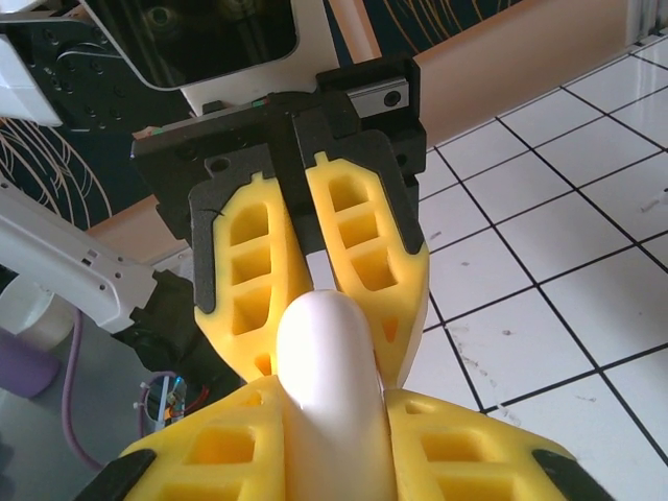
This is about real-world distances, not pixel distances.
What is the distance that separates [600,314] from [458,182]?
0.259 meters

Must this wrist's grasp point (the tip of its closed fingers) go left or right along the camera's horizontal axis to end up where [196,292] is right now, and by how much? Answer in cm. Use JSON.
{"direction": "left", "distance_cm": 3.9}

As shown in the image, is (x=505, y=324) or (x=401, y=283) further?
(x=505, y=324)

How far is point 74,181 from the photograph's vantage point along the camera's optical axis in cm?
66.6

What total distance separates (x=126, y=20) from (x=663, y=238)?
467 millimetres

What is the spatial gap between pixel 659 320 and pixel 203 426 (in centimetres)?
40.3

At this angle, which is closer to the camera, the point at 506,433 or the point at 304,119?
the point at 506,433

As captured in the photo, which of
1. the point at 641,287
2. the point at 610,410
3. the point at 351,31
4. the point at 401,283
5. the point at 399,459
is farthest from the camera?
the point at 351,31

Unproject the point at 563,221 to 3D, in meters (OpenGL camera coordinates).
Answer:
(0.251, 0.036, -0.448)

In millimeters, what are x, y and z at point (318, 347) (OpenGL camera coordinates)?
(-3, -19, -85)

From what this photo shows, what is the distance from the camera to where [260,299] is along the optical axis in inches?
4.31

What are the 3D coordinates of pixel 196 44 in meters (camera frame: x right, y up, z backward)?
(-0.034, 0.052, -0.100)

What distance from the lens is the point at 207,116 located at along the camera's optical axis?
5.34 inches

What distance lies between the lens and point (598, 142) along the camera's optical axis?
50.2cm

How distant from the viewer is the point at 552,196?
1.566 feet

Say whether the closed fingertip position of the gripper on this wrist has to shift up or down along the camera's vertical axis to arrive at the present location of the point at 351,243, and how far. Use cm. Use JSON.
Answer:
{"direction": "up", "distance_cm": 3.7}

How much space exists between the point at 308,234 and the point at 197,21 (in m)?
0.081

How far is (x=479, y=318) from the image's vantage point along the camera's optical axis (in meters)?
0.414

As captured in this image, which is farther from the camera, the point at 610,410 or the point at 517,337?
the point at 517,337

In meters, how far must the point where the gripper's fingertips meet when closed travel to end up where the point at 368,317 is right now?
0.022

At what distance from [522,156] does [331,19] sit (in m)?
0.325

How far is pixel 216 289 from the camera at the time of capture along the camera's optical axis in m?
0.109

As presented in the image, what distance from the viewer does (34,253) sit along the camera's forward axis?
0.350 m

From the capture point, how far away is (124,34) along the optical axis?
0.093m

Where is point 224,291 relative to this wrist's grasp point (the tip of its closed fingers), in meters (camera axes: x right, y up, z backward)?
(-0.031, 0.025, -0.016)

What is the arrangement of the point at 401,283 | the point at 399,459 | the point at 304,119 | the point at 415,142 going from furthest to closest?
the point at 415,142 > the point at 304,119 > the point at 401,283 > the point at 399,459

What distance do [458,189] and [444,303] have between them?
7.25 inches
